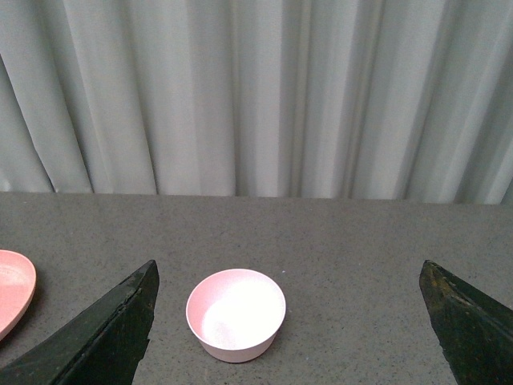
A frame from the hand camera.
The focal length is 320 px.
The forward offset of the bowl located at (x=236, y=306) from the gripper's fingertips along the tool axis is 22.8 centimetres.
To line up with the bowl located at (x=236, y=306), the gripper must shift left.
